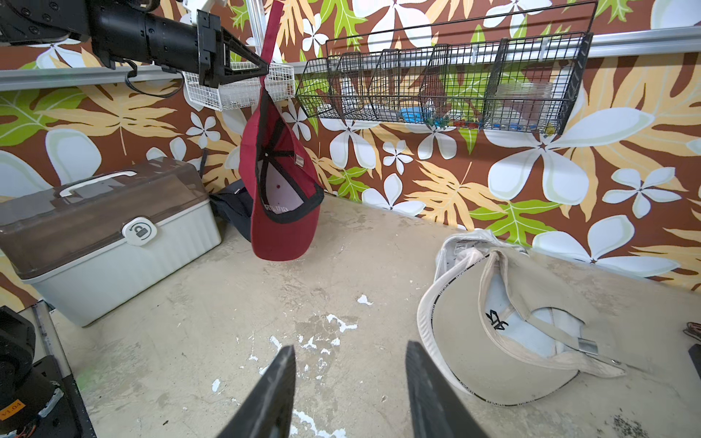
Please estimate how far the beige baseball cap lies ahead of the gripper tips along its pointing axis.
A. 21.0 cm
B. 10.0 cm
A
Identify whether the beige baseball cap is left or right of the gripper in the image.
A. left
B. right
B
